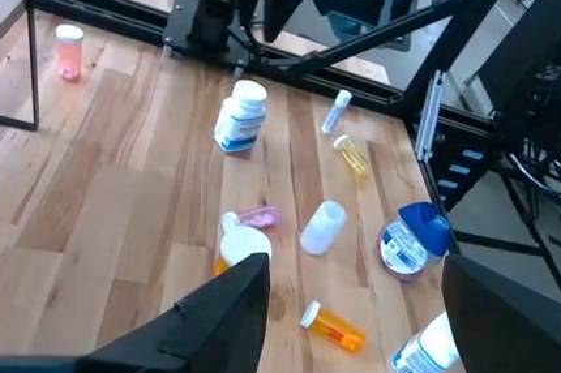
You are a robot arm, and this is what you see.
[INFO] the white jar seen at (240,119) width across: 0.052 m.
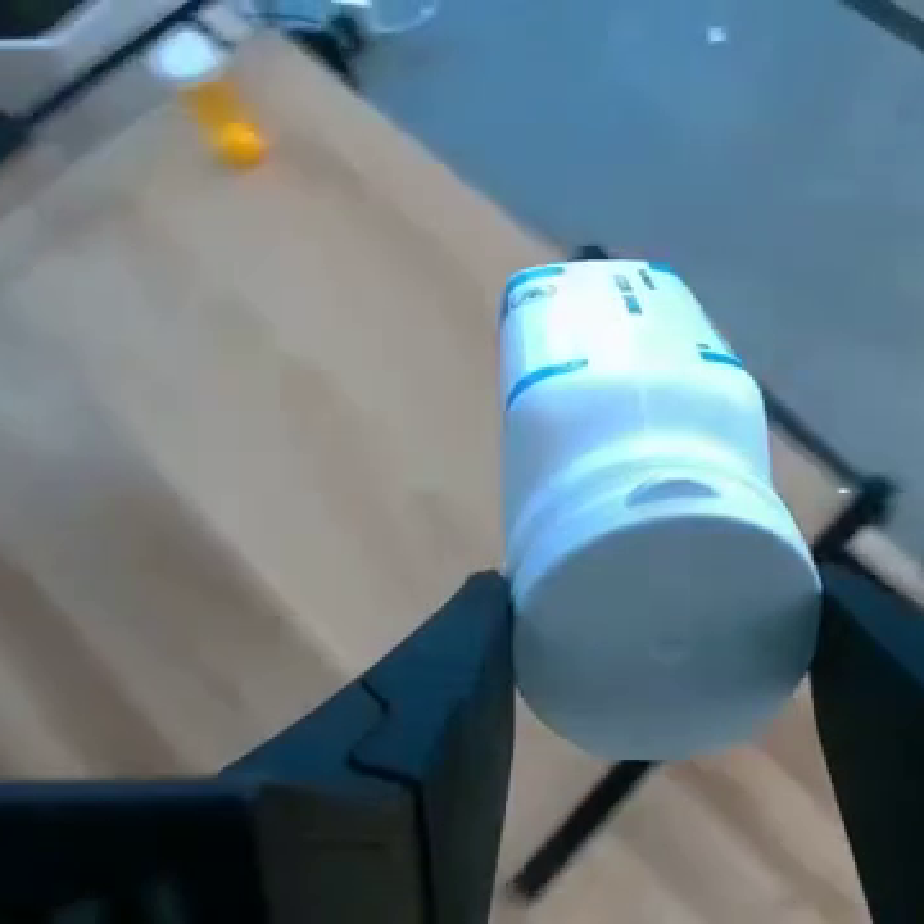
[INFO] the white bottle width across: 0.034 m.
